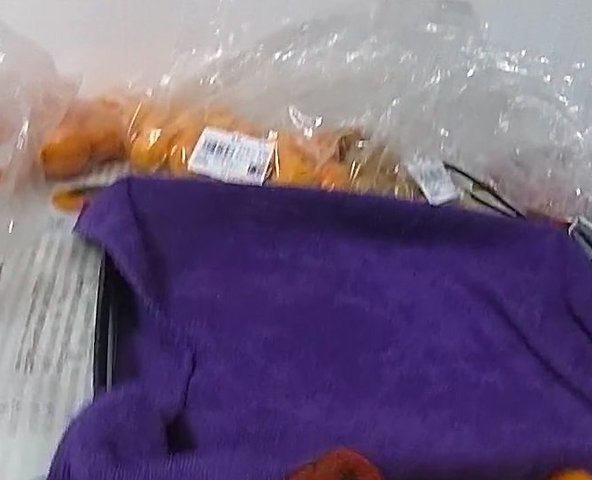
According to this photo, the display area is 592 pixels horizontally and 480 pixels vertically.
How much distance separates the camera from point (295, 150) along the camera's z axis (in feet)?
1.335

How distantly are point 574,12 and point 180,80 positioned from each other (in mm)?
395

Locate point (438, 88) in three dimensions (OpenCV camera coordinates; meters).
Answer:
(0.122, -0.139, 0.466)

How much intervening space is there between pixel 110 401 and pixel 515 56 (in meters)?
0.441

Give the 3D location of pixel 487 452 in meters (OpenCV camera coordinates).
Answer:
(0.073, 0.078, 0.187)

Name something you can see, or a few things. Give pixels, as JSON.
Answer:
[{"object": "clear plastic bags", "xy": [386, 45]}]

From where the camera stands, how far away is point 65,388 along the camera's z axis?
0.218 metres

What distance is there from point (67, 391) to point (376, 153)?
0.986 ft

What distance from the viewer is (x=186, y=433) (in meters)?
0.200

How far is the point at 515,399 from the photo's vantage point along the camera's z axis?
26.6 cm

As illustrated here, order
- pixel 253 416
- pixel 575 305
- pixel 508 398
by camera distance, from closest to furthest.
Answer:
pixel 253 416 < pixel 508 398 < pixel 575 305

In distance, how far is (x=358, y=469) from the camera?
0.377 ft

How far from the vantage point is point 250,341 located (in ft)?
0.851

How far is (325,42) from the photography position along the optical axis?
454 millimetres

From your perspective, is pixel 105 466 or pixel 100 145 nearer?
pixel 105 466

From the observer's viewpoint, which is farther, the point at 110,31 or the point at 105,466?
the point at 110,31

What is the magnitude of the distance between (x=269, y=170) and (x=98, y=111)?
0.148 metres

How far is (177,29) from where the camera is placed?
1.438ft
